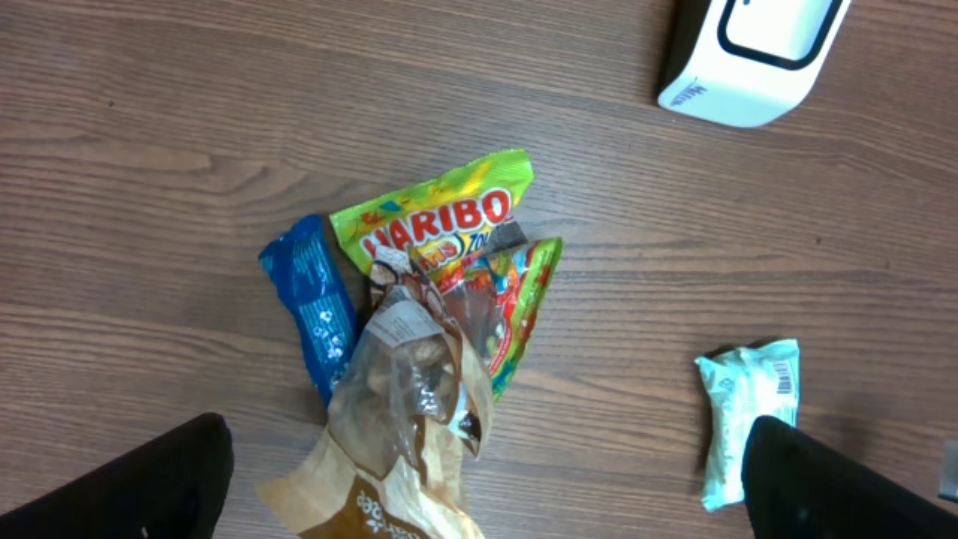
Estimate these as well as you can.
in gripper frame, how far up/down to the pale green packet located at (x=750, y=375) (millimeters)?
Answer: Down 156 mm
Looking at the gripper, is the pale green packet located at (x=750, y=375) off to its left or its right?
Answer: Right
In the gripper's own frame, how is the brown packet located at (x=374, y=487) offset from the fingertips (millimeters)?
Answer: Left 59 mm, then down 156 mm, then forward 119 mm
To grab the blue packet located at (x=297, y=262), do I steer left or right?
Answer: Left
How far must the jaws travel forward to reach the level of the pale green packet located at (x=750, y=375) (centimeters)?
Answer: 21.9 cm
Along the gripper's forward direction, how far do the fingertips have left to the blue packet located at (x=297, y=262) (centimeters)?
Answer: 20.3 cm
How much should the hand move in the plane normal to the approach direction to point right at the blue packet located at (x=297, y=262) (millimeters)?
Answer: Left 114 mm, then down 56 mm
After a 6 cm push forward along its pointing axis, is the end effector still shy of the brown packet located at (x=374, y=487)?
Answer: Yes
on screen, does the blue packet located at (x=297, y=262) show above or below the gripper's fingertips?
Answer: Above
